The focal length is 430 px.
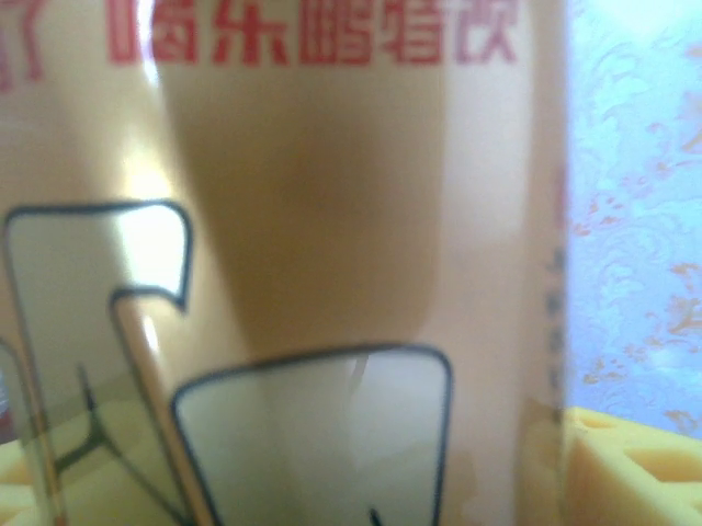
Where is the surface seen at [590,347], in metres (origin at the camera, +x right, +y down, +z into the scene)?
(0.128, 0.048, 0.232)

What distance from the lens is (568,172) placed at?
0.19m

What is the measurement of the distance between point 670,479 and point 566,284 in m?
0.16

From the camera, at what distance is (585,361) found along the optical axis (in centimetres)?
23.7

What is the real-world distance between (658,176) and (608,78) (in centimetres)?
4.8

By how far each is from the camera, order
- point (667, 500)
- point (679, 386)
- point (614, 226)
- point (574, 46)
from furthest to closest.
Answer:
point (679, 386) → point (614, 226) → point (574, 46) → point (667, 500)

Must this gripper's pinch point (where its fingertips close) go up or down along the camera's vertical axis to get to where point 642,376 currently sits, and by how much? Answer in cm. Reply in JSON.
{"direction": "down", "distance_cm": 2.8}

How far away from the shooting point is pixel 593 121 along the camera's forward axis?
0.583 ft

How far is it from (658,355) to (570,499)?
0.19 metres

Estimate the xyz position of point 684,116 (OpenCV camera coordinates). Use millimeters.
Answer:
(130, -56, 167)

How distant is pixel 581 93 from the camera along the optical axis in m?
0.17

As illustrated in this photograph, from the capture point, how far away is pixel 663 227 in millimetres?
190

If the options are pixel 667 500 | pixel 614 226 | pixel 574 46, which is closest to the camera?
pixel 667 500

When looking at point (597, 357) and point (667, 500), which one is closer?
point (667, 500)

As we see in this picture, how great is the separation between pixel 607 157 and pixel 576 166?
1.2 cm

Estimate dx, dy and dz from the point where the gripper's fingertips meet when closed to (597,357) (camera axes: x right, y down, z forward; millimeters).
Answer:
(132, 19, 140)

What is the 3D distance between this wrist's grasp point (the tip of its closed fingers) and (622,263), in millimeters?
172

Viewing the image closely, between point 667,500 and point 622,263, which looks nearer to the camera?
point 667,500

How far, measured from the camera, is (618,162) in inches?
7.19

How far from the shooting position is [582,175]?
7.48 inches

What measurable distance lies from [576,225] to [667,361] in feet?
0.30

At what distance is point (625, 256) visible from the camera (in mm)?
202

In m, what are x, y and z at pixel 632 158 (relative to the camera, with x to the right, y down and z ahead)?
(0.117, -0.043, 0.180)

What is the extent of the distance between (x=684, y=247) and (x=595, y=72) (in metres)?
0.09

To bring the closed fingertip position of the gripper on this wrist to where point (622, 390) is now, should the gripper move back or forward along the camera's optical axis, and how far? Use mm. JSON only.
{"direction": "forward", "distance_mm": 145}

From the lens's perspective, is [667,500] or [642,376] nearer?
[667,500]

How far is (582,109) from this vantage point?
0.580 ft
